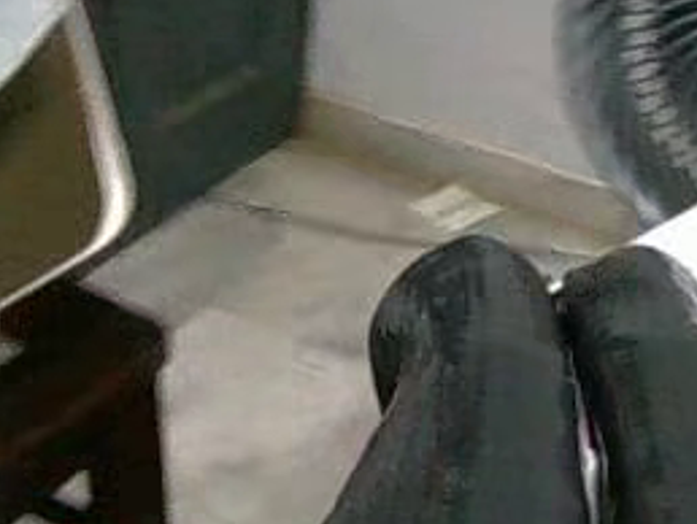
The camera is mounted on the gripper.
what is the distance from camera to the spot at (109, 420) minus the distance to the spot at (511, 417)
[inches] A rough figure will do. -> 23 in
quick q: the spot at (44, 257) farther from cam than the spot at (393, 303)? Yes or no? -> yes
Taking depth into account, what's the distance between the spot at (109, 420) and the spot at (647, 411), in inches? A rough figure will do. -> 24 in
